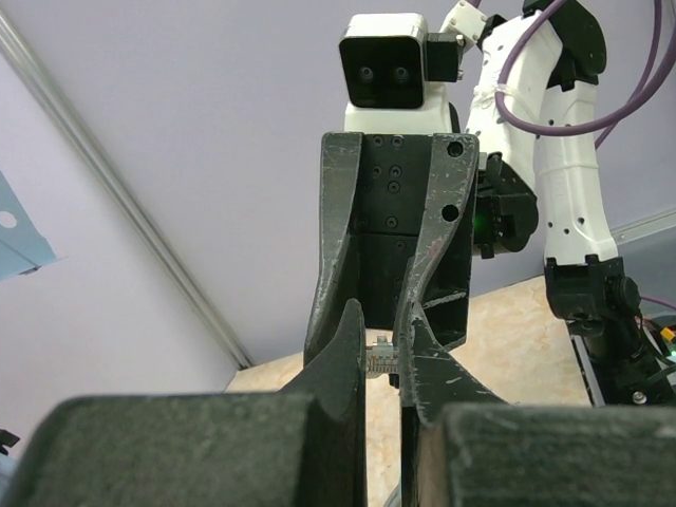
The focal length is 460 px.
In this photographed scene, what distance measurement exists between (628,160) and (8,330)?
100.9 cm

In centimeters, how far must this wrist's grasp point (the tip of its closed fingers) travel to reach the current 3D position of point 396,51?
13.4

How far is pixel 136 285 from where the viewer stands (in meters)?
0.956

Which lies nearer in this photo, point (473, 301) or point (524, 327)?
point (524, 327)

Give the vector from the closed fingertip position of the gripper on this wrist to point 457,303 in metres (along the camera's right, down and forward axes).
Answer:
(0.042, 0.005, 0.070)

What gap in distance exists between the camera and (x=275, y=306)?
3.378ft

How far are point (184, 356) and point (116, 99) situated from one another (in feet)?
1.711

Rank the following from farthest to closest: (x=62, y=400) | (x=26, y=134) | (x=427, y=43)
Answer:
(x=26, y=134) > (x=62, y=400) > (x=427, y=43)

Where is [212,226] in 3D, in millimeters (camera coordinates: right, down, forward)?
(-255, -56, 978)

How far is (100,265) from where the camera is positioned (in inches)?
35.62

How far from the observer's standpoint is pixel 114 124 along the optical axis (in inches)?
36.70

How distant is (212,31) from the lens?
0.803 meters

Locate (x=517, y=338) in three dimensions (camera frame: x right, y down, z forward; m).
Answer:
(0.270, 0.128, 0.661)

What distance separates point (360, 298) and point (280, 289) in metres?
0.782

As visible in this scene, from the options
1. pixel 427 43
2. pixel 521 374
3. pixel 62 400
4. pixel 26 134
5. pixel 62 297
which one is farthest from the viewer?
pixel 26 134

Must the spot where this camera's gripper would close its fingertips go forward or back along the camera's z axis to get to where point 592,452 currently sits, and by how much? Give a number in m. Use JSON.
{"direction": "back", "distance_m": 0.119}

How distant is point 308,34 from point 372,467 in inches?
26.41

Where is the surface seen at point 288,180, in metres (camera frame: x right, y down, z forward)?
(-0.091, -0.140, 0.888)

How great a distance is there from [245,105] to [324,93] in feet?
0.496

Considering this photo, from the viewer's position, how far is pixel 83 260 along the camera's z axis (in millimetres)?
878

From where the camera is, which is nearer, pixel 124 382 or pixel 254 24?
pixel 254 24

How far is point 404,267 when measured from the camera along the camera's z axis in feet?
0.755

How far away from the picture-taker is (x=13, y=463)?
45.7 cm

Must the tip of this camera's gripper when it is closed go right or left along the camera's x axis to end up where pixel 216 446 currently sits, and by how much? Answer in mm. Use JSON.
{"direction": "left", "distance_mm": 25}

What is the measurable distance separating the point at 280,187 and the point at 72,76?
43.9 cm

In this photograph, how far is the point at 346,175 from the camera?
0.222 meters

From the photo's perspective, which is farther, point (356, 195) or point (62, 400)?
point (62, 400)
